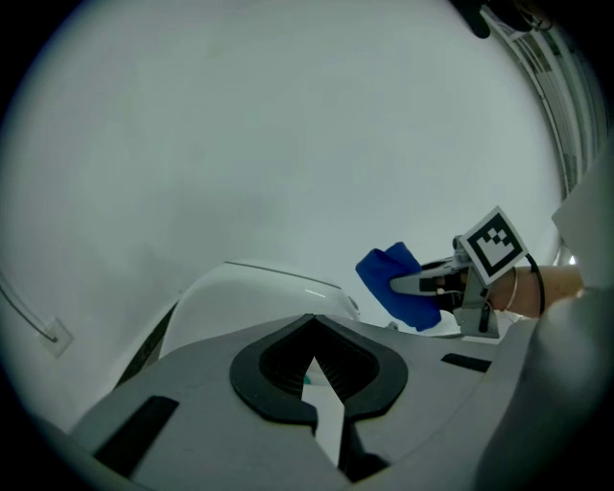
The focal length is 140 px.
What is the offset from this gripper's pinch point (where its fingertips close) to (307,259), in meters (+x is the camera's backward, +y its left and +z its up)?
(-0.443, 0.010, -0.004)

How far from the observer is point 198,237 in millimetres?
519

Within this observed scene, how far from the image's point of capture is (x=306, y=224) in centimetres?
49.4

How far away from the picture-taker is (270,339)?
0.07m

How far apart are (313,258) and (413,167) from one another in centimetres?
49.3

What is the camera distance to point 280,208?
47.2cm

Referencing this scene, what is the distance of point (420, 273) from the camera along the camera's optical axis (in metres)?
0.18

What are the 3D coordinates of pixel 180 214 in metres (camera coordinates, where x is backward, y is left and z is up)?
(-0.476, 0.525, 0.126)

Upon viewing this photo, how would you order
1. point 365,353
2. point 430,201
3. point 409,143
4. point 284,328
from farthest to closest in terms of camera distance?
point 430,201 > point 409,143 > point 284,328 > point 365,353

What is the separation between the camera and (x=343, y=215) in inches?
18.84

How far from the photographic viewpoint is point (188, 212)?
47.5cm

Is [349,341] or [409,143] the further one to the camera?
[409,143]

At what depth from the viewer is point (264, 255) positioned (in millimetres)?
548

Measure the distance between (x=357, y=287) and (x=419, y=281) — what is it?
1.535 ft

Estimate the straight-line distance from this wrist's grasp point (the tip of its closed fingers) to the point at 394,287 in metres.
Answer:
0.17

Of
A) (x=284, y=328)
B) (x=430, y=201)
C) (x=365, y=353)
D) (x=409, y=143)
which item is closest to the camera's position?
(x=365, y=353)

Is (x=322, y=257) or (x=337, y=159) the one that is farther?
(x=322, y=257)

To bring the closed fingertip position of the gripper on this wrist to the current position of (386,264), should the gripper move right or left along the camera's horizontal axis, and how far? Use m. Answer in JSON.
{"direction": "right", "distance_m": 0.124}

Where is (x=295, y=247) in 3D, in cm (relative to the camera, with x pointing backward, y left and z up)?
(-53.2, 4.5, -1.2)

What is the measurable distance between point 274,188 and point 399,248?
0.39 m

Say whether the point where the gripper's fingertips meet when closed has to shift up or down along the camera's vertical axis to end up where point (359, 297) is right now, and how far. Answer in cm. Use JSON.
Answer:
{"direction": "down", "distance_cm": 19.9}

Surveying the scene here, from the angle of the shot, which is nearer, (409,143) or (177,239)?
(409,143)

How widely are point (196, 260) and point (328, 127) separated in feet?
2.43

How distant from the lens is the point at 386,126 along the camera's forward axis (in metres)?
0.34

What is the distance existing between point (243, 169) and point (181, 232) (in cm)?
39.8

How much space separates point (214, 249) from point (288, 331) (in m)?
0.59

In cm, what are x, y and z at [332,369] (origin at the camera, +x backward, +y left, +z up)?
(-8.0, -1.7, -8.6)
